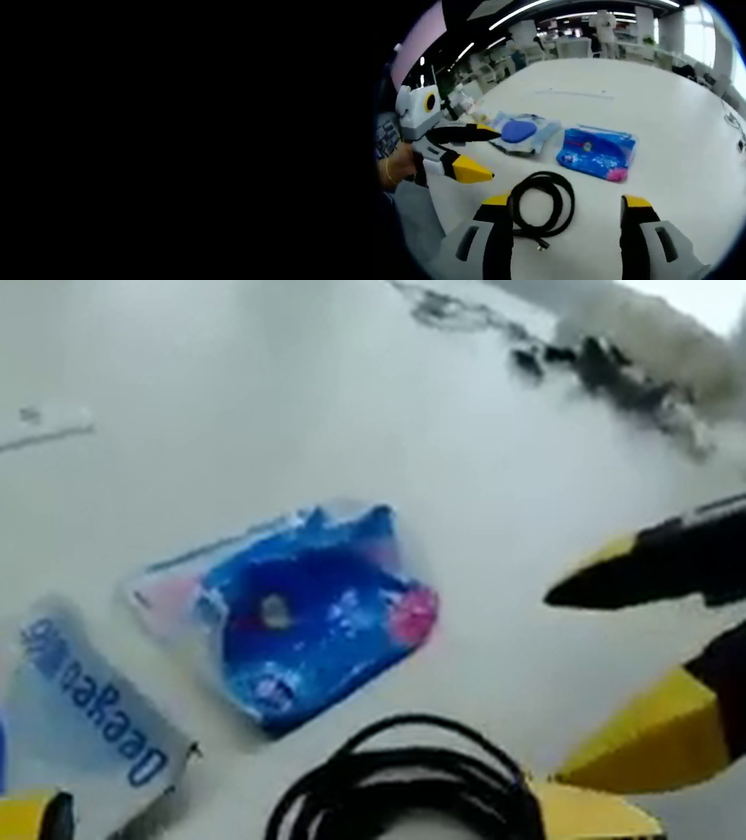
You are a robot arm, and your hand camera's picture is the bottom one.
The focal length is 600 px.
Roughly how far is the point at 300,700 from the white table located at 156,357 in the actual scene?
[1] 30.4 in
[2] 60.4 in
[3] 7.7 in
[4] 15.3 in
4
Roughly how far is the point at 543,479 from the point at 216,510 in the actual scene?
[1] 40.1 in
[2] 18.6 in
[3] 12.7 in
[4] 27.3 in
3
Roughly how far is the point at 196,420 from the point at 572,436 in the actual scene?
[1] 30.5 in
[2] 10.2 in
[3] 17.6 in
3
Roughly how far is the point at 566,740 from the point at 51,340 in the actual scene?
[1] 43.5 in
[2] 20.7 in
2
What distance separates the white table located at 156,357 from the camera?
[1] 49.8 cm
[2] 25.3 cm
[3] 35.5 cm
1
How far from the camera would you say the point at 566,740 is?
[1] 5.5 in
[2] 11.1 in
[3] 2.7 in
2
